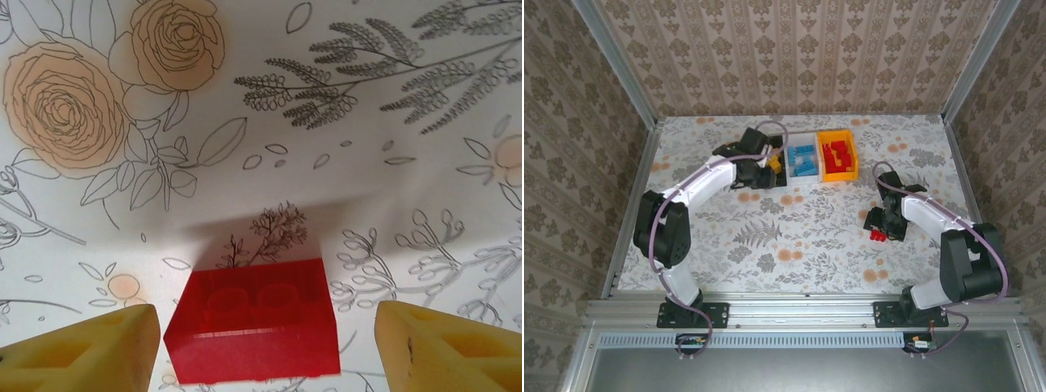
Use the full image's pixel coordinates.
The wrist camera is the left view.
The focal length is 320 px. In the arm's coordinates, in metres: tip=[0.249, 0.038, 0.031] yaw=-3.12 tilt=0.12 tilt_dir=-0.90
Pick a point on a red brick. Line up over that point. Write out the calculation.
Red brick: pixel (253, 331)
Going straight down, the gripper lands at: (267, 317)
Error right in the picture ≈ -0.004 m
Error up in the picture ≈ 0.001 m
Picture right, in the arm's axes = (cos(yaw), sin(yaw)) = (cos(-3.12), sin(-3.12)) = (-1.000, -0.022)
Picture up, in the arm's axes = (-sin(yaw), cos(yaw)) = (0.022, -1.000)
Move = error right · picture right + error up · picture up = -0.004 · (-1.000, -0.022) + 0.001 · (0.022, -1.000) = (0.004, -0.001) m
Goal = tip + move = (0.249, 0.038) + (0.004, -0.001) = (0.253, 0.037) m
Length of the move = √(0.004² + (-0.001)²) = 0.004 m
Already lined up (within 0.02 m)? 0.004 < 0.02, so yes
